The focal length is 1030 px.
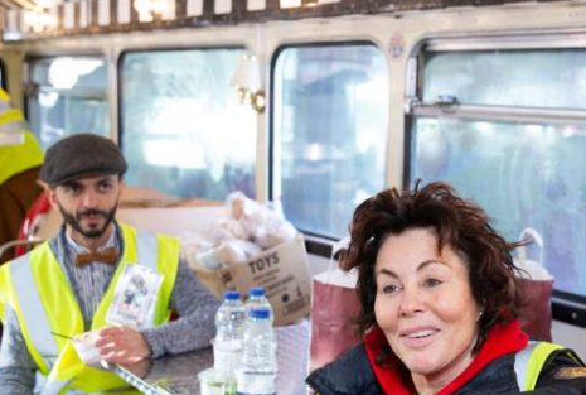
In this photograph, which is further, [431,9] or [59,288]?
[431,9]

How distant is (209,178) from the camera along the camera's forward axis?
748 centimetres

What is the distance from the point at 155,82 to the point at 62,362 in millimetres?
4782

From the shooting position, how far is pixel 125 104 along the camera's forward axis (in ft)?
27.0

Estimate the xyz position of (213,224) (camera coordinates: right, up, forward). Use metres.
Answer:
(-0.37, -0.13, 4.94)

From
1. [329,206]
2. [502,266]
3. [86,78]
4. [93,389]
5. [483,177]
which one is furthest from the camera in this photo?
[86,78]

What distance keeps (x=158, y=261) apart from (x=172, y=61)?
421 cm

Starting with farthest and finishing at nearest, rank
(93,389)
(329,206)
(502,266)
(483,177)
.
1. (329,206)
2. (483,177)
3. (93,389)
4. (502,266)

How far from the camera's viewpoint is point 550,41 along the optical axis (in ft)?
13.0

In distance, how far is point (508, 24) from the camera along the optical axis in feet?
13.6

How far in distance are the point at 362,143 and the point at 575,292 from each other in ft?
6.43

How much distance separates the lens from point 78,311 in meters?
3.48

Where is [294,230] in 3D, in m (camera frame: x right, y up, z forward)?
(0.01, -0.15, 4.76)

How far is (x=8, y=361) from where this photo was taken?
11.0 feet

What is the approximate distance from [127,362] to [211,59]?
4.09m

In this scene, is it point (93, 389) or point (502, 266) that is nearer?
point (502, 266)

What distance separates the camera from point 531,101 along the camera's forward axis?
425cm

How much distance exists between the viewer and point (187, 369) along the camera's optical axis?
11.0ft

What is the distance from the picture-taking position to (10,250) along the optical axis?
246 inches

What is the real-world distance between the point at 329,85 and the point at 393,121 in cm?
102

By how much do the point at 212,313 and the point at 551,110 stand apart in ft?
5.08

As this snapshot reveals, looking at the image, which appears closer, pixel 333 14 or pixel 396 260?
pixel 396 260

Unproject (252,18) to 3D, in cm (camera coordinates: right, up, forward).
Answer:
(-22, 102, 607)
